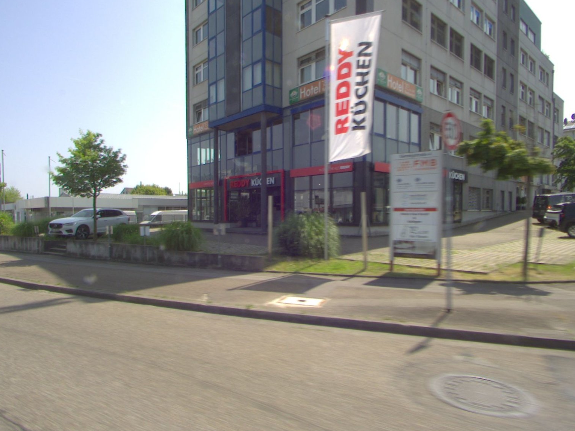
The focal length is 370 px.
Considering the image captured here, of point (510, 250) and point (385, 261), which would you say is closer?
point (385, 261)

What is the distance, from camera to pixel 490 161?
345 inches

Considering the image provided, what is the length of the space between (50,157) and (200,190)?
12.7 meters

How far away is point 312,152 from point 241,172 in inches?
270

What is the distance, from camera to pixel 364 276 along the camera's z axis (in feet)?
29.8

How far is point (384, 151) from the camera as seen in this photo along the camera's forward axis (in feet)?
64.7

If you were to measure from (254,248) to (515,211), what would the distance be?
2975cm

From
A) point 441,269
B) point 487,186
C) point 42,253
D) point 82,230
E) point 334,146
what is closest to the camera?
point 441,269

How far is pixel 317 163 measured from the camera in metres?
21.0

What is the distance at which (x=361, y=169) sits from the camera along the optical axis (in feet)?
61.7

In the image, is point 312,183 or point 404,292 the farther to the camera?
point 312,183

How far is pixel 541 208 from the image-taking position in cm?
2524

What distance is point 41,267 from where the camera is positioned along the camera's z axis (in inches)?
469

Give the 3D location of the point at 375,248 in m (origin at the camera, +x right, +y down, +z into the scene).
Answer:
(3.36, 1.23, 14.28)

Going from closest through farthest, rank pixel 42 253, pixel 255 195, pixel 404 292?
1. pixel 404 292
2. pixel 42 253
3. pixel 255 195

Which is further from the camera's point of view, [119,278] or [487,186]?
[487,186]

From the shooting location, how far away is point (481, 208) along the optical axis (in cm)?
2887

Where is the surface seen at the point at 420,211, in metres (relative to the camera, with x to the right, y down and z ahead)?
(3.22, -0.08, 9.13)

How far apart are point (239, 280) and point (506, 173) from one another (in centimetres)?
674

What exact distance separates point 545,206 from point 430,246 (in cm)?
2093

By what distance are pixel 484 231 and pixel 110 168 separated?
830 inches

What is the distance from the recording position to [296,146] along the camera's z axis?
873 inches

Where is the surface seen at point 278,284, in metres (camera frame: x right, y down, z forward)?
(-0.21, 1.48, 8.32)
